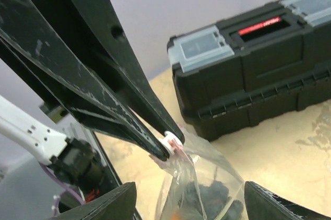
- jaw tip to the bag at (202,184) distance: 1.0cm.
